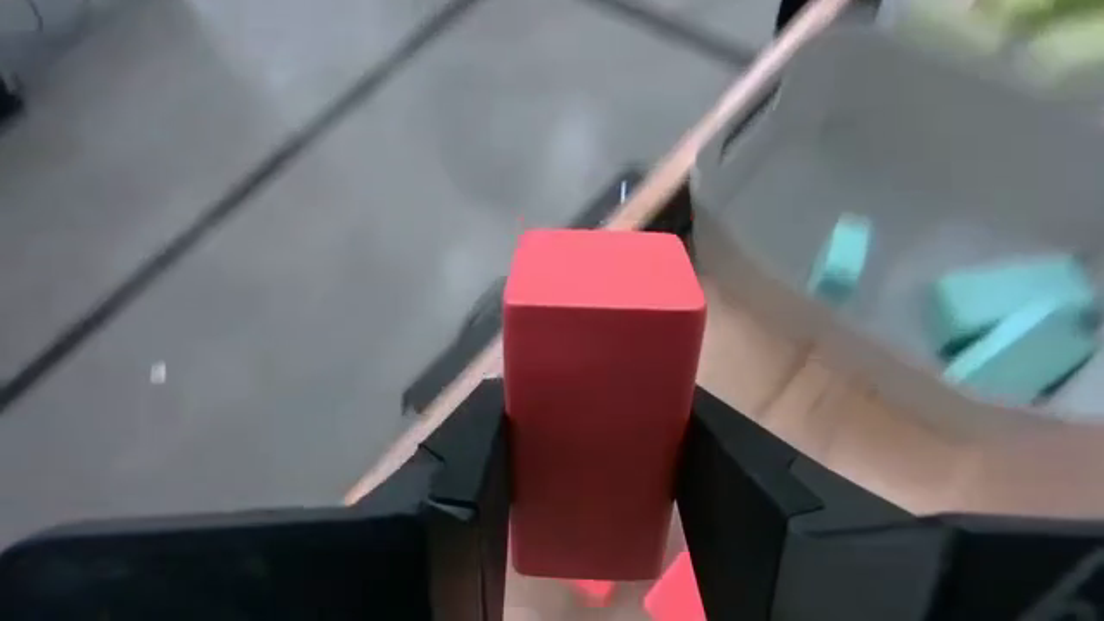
Question: Find the true width of the red-orange block at x=604, y=326. Report lengths in millimeters. Digits only.
Answer: 28

Question: how big is the red-orange block at x=604, y=326 lengthwise
Report lengths in millimeters. Digits only.
Answer: 64

Question: How far back from the lens is the red-orange block at x=604, y=326 in millimeters? Digits only.
Answer: 81

